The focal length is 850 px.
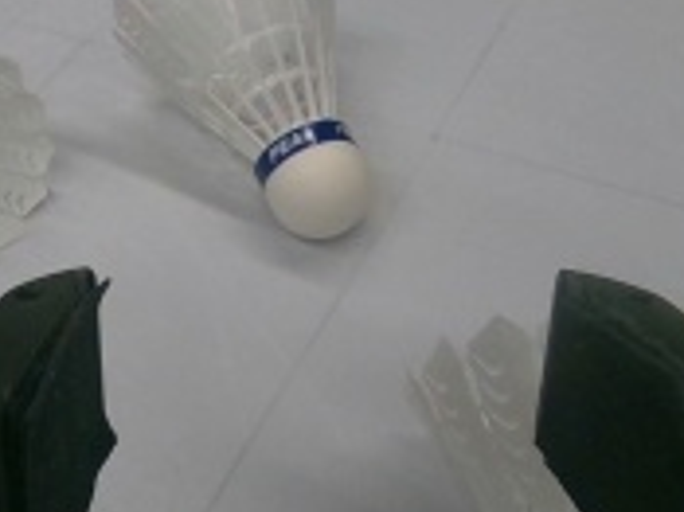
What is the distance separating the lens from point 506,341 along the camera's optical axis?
13.0 cm

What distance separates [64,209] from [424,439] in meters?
0.12

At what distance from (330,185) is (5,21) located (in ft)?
0.51

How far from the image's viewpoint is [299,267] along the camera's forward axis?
211 mm

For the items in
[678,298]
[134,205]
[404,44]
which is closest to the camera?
[678,298]

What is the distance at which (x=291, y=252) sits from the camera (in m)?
0.21

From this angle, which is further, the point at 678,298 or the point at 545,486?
the point at 678,298

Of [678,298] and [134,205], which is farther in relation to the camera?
[134,205]

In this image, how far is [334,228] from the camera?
0.680 ft

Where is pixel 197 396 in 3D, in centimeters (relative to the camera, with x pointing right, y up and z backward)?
(-3.3, -3.2, -18.9)

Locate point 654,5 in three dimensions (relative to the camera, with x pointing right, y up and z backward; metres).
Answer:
(0.092, 0.074, -0.269)

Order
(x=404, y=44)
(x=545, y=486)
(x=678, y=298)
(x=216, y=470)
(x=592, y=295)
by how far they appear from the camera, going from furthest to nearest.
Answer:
(x=404, y=44) > (x=678, y=298) > (x=216, y=470) > (x=545, y=486) > (x=592, y=295)

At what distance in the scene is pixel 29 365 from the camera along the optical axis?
0.250 feet

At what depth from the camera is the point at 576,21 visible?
267 mm

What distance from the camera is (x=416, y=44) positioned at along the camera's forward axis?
263mm

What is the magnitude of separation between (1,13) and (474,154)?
0.17 meters

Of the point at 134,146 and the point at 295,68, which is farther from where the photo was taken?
the point at 134,146

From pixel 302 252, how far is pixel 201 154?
47 mm

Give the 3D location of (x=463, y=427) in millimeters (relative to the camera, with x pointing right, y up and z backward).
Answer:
(19, -28, -137)

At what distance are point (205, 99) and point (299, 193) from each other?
0.04 meters

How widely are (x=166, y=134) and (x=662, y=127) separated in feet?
0.44

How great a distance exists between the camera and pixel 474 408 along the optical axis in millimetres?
133

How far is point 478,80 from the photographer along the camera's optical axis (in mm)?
252
